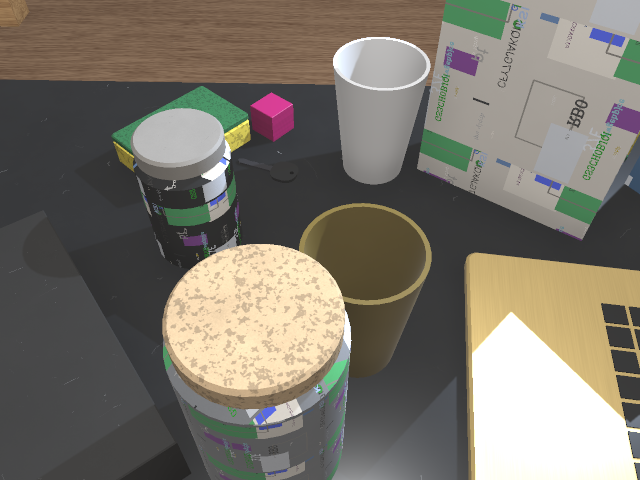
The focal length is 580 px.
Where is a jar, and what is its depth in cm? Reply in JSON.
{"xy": [260, 363], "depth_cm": 23.0}
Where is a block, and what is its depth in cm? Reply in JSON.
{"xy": [272, 116], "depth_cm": 52.8}
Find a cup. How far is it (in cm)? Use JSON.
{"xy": [377, 110], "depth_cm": 44.0}
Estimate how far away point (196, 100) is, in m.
0.540
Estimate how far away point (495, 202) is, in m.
0.494
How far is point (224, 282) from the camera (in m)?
0.256
